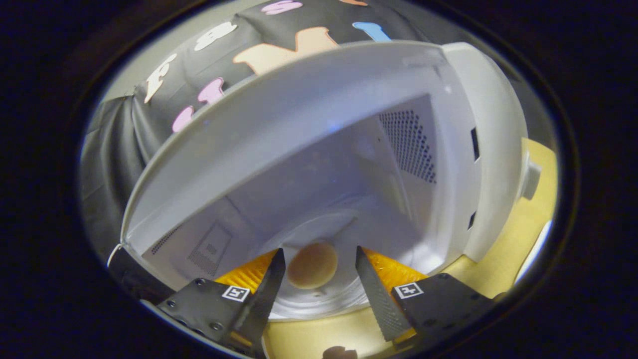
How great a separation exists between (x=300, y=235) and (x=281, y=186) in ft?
0.33

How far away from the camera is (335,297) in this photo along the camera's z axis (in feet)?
0.46

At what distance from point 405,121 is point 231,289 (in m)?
0.16

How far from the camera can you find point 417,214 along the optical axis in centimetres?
13.9

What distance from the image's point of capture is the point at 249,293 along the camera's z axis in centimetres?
6.4

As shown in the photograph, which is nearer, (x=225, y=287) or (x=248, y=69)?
(x=225, y=287)

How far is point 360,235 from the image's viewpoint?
21.6cm

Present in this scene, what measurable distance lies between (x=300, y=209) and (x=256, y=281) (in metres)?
0.21

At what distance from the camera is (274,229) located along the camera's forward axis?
0.925ft

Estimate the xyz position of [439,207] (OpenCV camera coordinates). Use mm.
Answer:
(90, 21, 94)

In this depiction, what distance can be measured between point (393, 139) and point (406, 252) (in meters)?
0.14

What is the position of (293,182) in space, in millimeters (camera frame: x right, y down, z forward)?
(-45, -1, 266)

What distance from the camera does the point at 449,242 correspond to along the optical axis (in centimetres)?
9.9

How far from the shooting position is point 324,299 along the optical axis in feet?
0.47

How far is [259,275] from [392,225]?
18.2cm

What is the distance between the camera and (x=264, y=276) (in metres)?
0.09

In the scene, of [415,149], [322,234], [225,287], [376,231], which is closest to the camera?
[225,287]

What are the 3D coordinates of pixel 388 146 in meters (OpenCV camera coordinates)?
(0.061, -0.037, 0.130)

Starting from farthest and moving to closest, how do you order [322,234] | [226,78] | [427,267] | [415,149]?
[226,78] → [322,234] → [427,267] → [415,149]

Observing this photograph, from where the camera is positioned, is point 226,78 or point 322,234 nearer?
point 322,234

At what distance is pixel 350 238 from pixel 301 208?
113 millimetres

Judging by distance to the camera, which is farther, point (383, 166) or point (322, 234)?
point (322, 234)

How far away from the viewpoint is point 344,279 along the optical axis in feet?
0.52
